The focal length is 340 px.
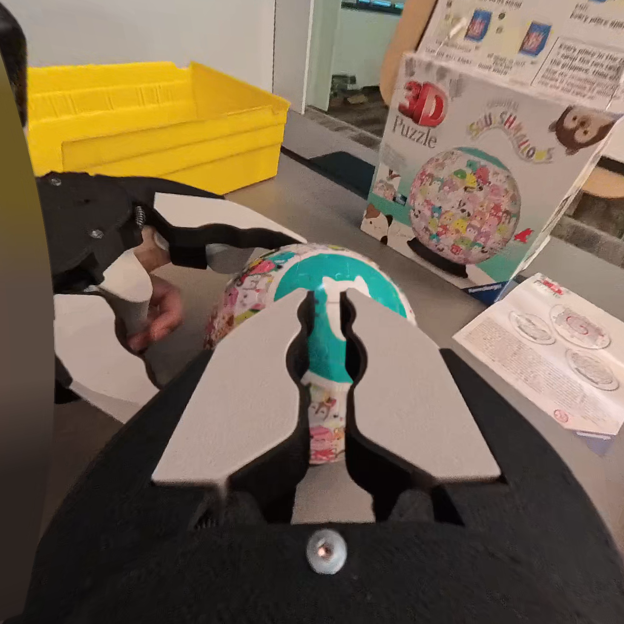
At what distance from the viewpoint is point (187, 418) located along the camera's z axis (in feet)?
0.254

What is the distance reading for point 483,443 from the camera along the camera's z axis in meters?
0.068

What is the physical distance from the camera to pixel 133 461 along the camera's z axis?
69 millimetres

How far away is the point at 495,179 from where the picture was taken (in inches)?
12.29

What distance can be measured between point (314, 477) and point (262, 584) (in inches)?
7.61

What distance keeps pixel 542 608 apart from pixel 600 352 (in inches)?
15.79

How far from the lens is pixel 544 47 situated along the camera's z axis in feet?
1.100

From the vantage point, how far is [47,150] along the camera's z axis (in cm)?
45.7

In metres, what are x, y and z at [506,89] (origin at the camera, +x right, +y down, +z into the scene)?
(0.163, -0.185, 0.276)

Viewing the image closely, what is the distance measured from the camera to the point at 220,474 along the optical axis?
0.065 metres

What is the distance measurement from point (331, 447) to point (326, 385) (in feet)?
0.117

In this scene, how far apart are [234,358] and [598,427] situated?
1.089 ft

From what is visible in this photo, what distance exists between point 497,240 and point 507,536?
1.119 feet

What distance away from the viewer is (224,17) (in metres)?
2.723

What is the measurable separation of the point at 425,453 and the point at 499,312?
349 mm

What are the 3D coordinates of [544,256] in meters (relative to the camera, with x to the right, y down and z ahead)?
(0.331, -0.078, 0.468)

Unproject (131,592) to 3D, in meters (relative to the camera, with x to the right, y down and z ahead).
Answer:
(-0.024, 0.038, 0.048)

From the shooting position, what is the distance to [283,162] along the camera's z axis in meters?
0.572
